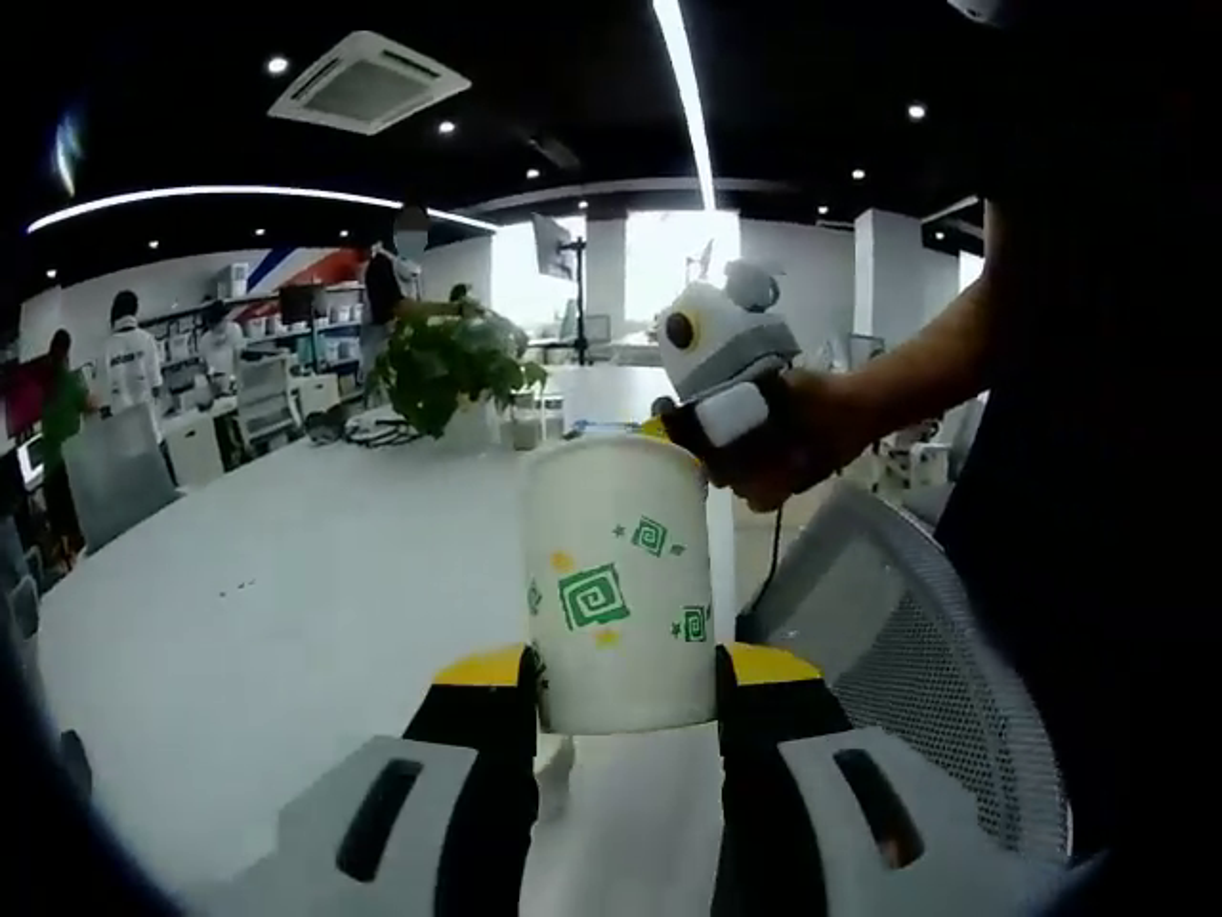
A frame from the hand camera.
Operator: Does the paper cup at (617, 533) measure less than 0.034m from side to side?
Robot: no
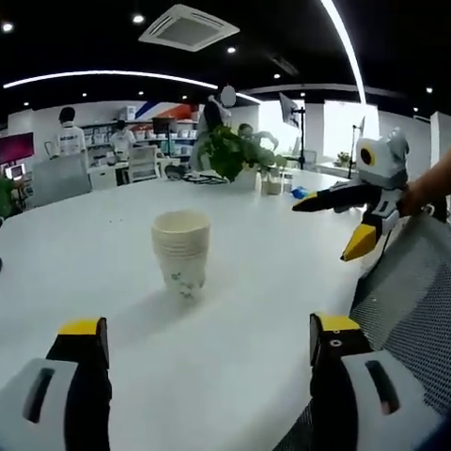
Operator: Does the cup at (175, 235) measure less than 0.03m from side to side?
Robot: no
